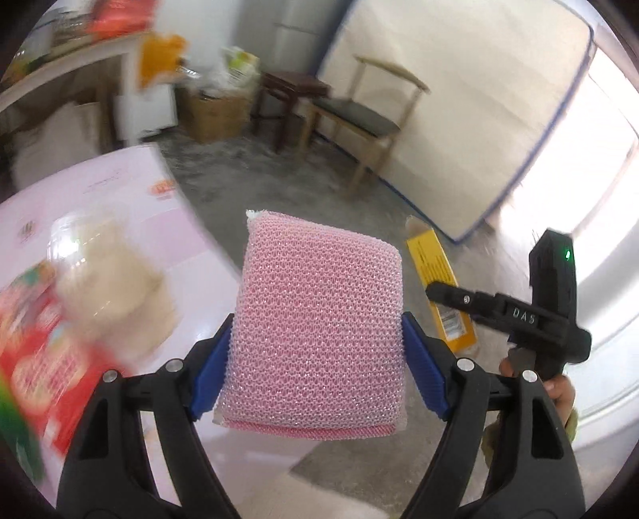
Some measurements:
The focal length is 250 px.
Query: The surface at column 508, row 263 farther than the surface at column 368, row 234 by in mm?
Result: 337
Query: In this picture, how far from the camera is the surface at column 284, row 96 in mm?
Result: 1128
Query: What's the camera depth reading for the surface at column 411, row 163 in mm?
Result: 1300
Query: So which is further, the surface at column 301, row 325 or the surface at column 512, row 220?
Result: surface at column 512, row 220
